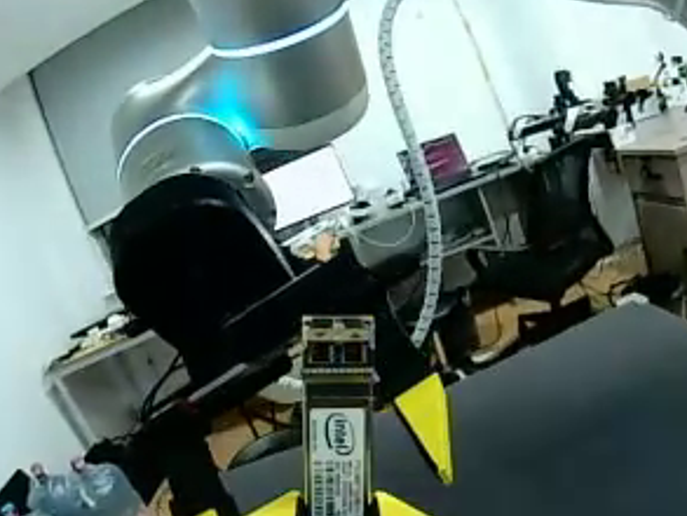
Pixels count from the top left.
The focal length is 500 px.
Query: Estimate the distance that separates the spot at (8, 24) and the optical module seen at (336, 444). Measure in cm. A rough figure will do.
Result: They're about 292 centimeters apart.
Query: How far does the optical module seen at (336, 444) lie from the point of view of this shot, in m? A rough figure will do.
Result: It's about 0.11 meters away.
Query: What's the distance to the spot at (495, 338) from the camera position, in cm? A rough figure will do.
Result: Roughly 232 centimeters.
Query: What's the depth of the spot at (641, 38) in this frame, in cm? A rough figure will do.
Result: Roughly 263 centimeters.
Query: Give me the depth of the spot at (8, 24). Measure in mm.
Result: About 1991 millimeters from the camera.
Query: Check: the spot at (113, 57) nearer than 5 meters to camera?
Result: yes
